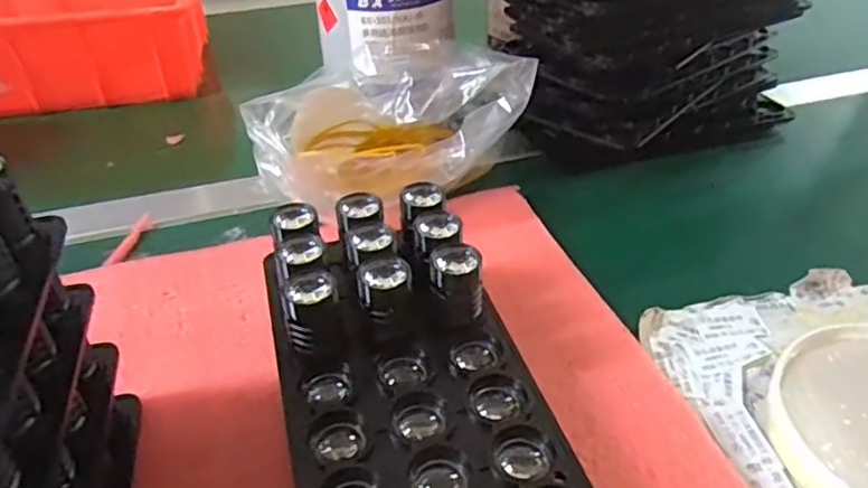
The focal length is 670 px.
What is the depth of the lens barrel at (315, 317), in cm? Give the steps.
Edges: (312, 271), (312, 354)
Actual size ≈ 3.5 cm
Size in pixels = 354 - 271 = 83 px
Depth = focal length · actual size / size in pixels = 670 · 3.5 / 83 = 28.3 cm
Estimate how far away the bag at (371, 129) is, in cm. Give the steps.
Edges: (255, 165), (533, 88)
Actual size ≈ 18.8 cm
Size in pixels = √((533 - 255)² + (165 - 88)²) = 288 px
Depth = focal length · actual size / size in pixels = 670 · 18.8 / 288 = 43.7 cm
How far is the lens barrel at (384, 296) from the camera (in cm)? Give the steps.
Edges: (384, 257), (384, 328)
Actual size ≈ 3.1 cm
Size in pixels = 328 - 257 = 71 px
Depth = focal length · actual size / size in pixels = 670 · 3.1 / 71 = 29.3 cm
